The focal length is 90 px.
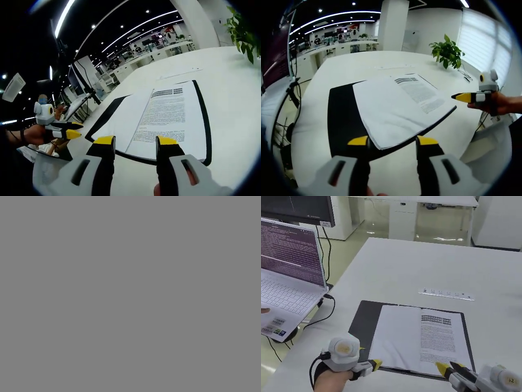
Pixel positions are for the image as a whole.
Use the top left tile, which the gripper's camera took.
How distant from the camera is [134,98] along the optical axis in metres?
0.426

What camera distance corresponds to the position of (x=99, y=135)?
0.306 meters

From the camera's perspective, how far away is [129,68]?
8.406 feet

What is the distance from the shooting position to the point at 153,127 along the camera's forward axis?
0.219 metres

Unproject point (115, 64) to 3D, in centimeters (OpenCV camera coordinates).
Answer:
(-105.0, -207.1, 466.3)

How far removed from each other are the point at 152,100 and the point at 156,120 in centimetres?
10.8

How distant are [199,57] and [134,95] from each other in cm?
57.8

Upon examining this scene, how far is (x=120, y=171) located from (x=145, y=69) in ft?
2.903

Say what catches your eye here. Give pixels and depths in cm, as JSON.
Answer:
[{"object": "printed page", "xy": [171, 112], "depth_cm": 22.6}]

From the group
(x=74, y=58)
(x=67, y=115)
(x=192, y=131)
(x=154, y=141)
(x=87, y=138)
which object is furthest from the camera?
(x=74, y=58)

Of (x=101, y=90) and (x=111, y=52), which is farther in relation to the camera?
(x=111, y=52)

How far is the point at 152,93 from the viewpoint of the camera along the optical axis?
14.27 inches

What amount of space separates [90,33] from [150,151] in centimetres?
376.4

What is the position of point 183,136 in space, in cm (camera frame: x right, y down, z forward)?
(10.6, 7.8, 15.1)

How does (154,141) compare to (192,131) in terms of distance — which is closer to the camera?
(192,131)

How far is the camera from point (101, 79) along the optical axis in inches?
131.25

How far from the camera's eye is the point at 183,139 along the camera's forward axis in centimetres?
14.6

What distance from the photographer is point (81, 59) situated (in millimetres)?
3818
